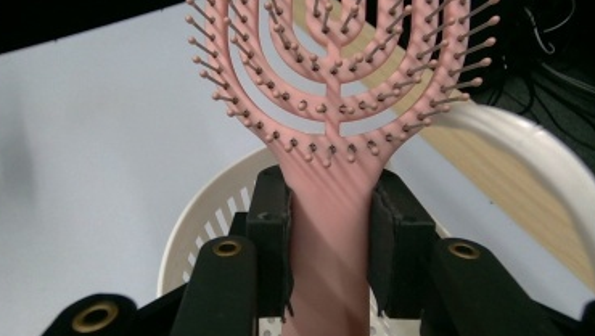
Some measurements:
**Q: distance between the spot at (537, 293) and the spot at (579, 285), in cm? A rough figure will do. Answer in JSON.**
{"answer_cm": 3}

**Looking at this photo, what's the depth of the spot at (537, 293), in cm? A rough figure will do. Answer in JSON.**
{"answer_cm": 22}

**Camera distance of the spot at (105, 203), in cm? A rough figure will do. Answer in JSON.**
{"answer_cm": 26}

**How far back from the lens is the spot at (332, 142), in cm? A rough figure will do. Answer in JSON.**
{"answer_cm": 8}

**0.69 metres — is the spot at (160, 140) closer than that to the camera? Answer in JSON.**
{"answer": true}

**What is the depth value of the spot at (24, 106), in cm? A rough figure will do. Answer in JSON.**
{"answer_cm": 33}

